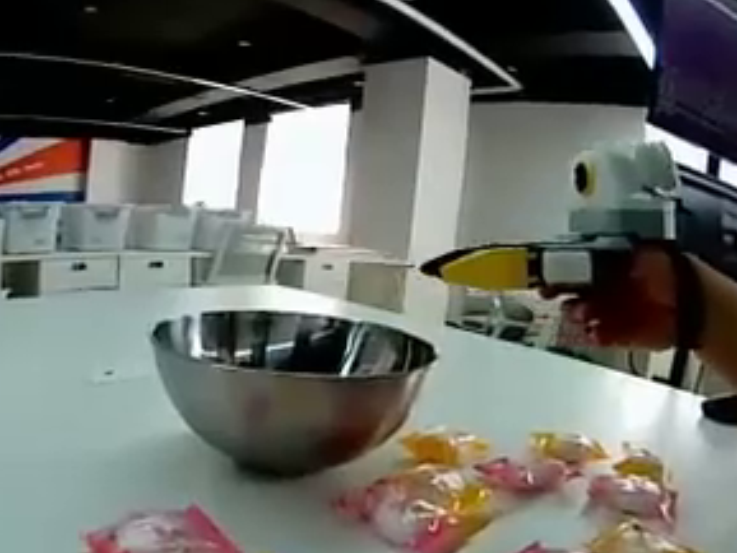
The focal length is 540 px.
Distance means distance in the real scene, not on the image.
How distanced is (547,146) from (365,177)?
175.7 cm

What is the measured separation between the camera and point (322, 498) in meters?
0.32

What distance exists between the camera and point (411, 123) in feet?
14.84

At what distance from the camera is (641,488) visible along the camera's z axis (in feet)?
1.11

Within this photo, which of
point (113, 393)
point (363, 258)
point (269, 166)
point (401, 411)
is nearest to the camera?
point (401, 411)

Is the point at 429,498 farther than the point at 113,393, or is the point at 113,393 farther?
the point at 113,393

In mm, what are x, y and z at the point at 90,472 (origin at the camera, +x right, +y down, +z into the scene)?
(-183, 122, 302)

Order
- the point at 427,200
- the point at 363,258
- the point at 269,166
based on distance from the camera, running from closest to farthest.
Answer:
the point at 363,258, the point at 427,200, the point at 269,166

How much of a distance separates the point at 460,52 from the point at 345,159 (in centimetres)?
163.5

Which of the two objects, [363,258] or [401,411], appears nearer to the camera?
[401,411]

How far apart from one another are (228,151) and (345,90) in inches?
69.42

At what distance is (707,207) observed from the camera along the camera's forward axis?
37.87 inches

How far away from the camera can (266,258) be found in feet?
9.94

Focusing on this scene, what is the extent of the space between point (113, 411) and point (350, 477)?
0.22 metres

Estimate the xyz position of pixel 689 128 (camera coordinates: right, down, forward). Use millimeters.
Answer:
(587, -301, 847)

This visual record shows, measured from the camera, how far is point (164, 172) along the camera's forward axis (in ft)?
22.25

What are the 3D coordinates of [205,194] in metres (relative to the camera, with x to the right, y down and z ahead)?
(-2.006, -1.068, 6.487)

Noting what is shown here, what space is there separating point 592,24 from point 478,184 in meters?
2.15

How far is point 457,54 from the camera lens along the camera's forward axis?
14.817ft

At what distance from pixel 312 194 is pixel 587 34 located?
3189mm

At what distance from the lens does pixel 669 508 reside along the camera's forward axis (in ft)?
1.05

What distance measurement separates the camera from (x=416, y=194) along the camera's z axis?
177.08 inches

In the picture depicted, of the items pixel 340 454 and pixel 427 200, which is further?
pixel 427 200
